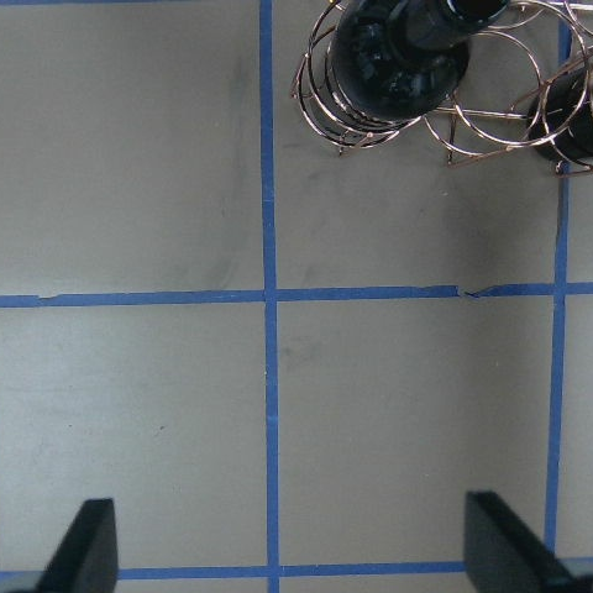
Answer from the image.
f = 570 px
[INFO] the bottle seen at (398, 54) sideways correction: 61 mm to the right
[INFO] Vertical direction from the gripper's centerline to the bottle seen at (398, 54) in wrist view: up
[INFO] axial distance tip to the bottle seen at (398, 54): 126 mm
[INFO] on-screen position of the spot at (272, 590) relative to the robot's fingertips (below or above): below
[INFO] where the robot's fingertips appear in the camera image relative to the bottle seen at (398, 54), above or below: below
